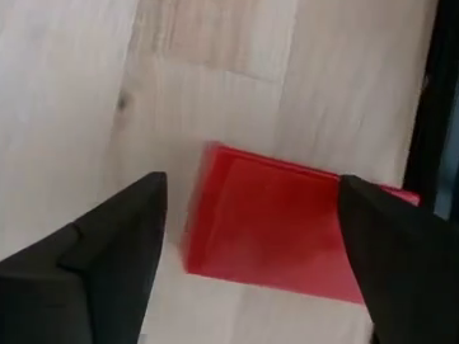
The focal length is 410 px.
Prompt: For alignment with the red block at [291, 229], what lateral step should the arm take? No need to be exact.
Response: right by 1 centimetre

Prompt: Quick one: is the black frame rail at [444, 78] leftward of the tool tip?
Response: no

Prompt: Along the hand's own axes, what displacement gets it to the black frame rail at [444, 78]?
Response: right by 6.5 centimetres / up by 2.3 centimetres / forward by 3.3 centimetres

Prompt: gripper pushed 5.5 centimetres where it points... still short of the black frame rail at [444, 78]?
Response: no

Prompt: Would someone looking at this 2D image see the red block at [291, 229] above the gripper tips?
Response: no

